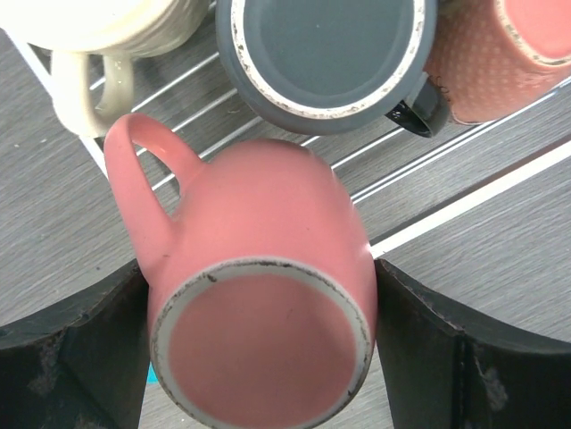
> Guess how far the spot at pixel x=223, y=386 is from the lens.
about 10.2 cm
> is the spot at pixel x=561, y=155 more distant from the lens than the spot at pixel x=118, y=332
yes
> Between the spot at pixel x=421, y=19 and the spot at pixel x=118, y=332, how far is it?
about 14.4 cm
> farther from camera: the spot at pixel x=13, y=49 or the spot at pixel x=29, y=361?
the spot at pixel x=13, y=49
> What's the z-distance of the spot at pixel x=549, y=58 from the camera?
about 14.5 cm
> I'm checking: the spot at pixel x=421, y=19 further than 20 cm from the camera?
no
> How much is the distance from the spot at pixel x=561, y=155 to the spot at pixel x=13, y=49?
about 34.3 cm
> How far do you reckon the spot at pixel x=549, y=58 is from the spot at pixel x=29, y=361?
about 18.2 cm
